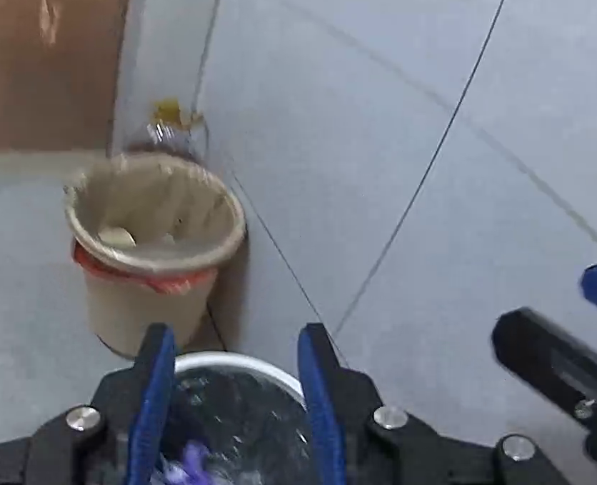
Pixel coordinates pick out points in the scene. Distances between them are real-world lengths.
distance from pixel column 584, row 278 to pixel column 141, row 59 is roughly 81 centimetres
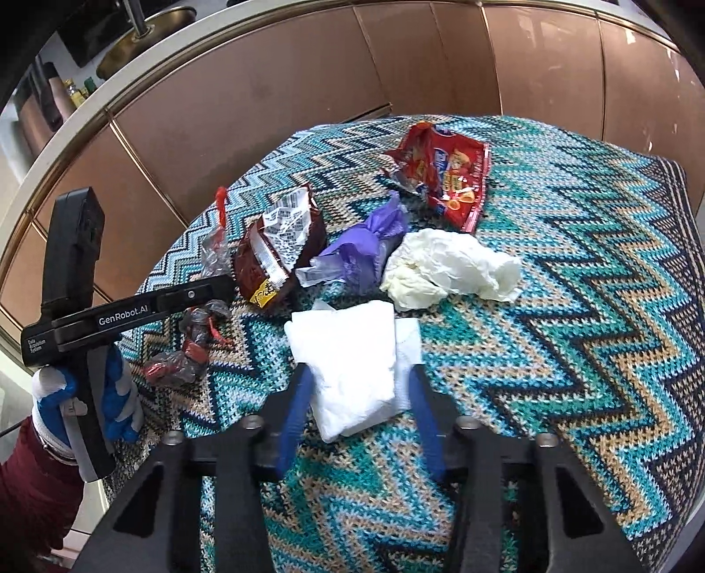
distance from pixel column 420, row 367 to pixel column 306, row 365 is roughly 5 centimetres
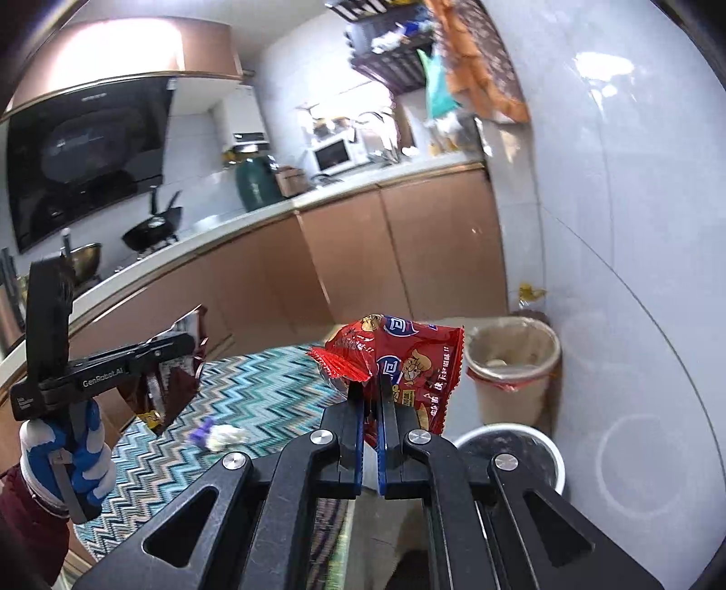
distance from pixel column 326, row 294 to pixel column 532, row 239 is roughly 105 centimetres
